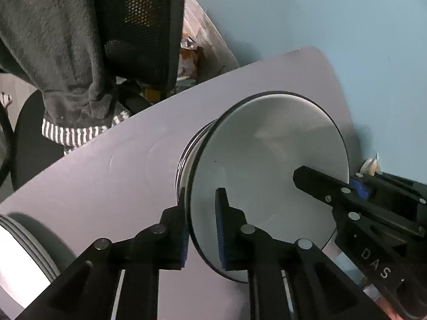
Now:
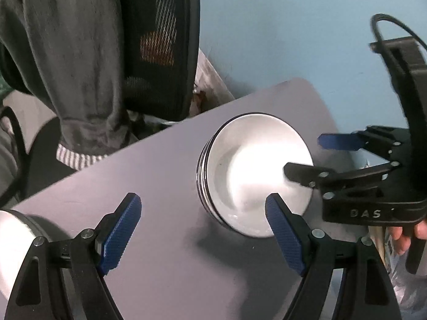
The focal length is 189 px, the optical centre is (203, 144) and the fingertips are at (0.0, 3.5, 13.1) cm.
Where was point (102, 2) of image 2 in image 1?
out of view
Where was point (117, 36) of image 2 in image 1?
out of view
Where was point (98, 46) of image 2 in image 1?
[65, 13]
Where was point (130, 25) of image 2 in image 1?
out of view
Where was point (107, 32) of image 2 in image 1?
out of view
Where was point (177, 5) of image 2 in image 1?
out of view
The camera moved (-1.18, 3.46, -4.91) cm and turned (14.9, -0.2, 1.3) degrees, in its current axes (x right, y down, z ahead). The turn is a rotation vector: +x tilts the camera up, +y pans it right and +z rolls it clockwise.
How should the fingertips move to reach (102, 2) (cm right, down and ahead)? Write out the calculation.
In image 1: out of view, so can't triangulate
Depth ~ 16.4 cm
Right of the camera ~ -13.0 cm
Down from the camera ~ -18.2 cm
From the fingertips = (right, down, depth) - fingertips = (-13.0, -18.2, 16.4) - (0.0, 3.5, 13.1) = (-13.0, -21.7, 3.3) cm
Is that point where the fingertips would close? no
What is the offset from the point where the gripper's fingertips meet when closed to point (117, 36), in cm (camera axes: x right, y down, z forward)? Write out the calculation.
In image 1: out of view, so can't triangulate
Depth ~ 21.6 cm
Right of the camera ~ -12.2 cm
Down from the camera ~ -15.3 cm
From the fingertips = (right, down, depth) - fingertips = (-12.2, -15.3, 21.6) - (0.0, 3.5, 13.1) = (-12.2, -18.8, 8.5) cm
Is that point where the fingertips would close? no
